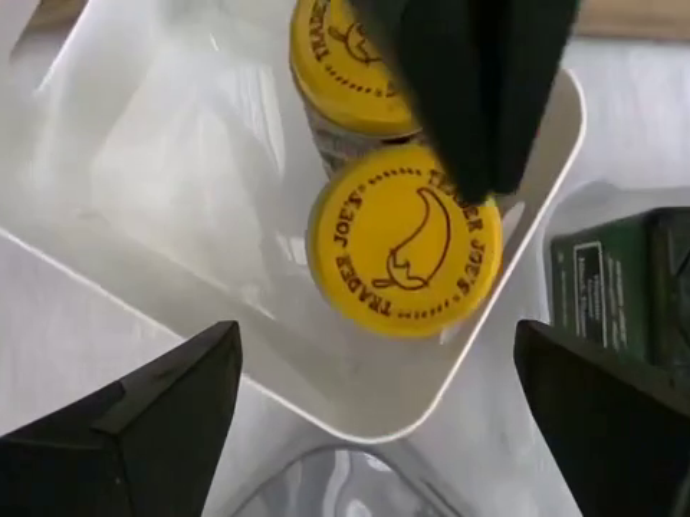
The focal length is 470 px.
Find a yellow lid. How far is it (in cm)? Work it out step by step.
Location: (406, 250)
Edges: (329, 185), (476, 305)
Size in pixels = sqrt((476 - 329)**2 + (305 - 185)**2) = 190 px
True size ~ 4.7 cm
Distance = focal length * true size / size in pixels = 470 * 4.7 / 190 = 11.6 cm
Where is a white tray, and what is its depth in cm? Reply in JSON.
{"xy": [140, 167], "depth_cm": 23.7}
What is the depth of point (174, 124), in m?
0.24
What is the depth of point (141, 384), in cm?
7.3
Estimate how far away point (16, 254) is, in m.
0.24
